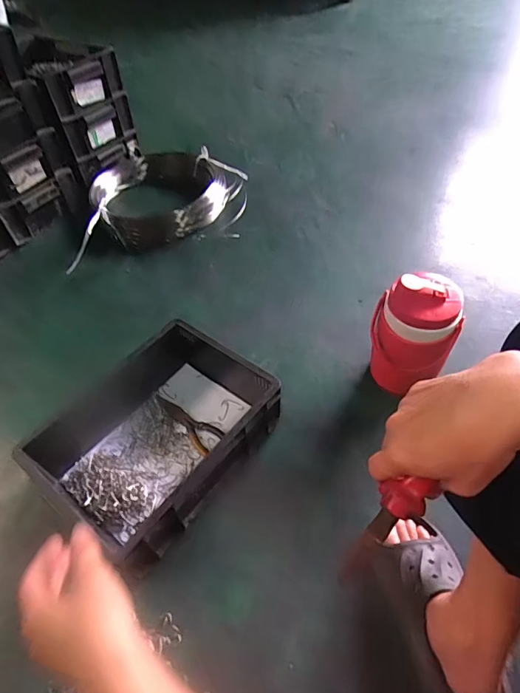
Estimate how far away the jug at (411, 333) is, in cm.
69.1
